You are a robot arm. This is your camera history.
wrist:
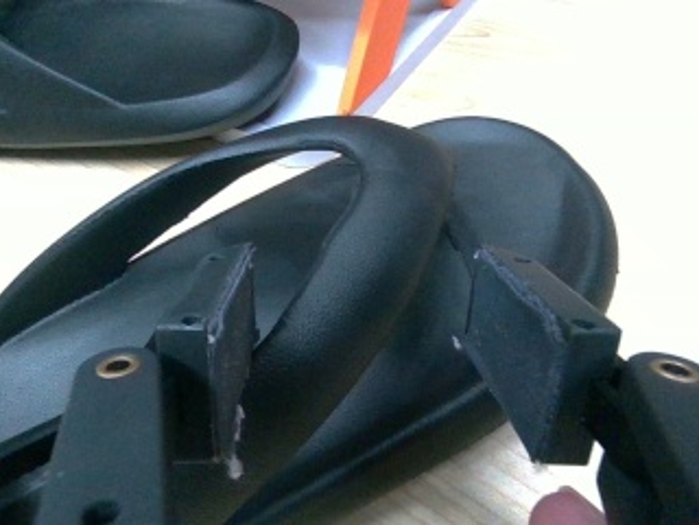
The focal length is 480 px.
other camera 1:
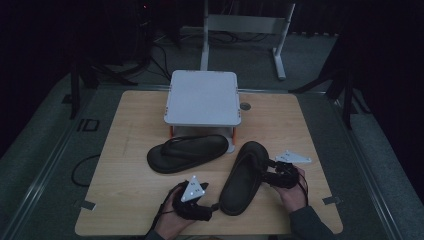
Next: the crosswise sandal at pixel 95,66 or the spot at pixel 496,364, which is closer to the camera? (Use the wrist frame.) The spot at pixel 496,364
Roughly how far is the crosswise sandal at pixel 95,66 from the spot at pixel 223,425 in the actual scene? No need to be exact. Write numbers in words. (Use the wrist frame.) Twenty-one centimetres
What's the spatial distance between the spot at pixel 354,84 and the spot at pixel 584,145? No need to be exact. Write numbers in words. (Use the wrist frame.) Ten centimetres
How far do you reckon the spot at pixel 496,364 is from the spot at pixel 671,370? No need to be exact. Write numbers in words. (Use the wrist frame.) Three centimetres
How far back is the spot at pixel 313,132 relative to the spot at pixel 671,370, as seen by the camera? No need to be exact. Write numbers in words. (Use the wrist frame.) Nine centimetres
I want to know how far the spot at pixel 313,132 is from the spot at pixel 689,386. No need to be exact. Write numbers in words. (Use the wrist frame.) Twelve centimetres
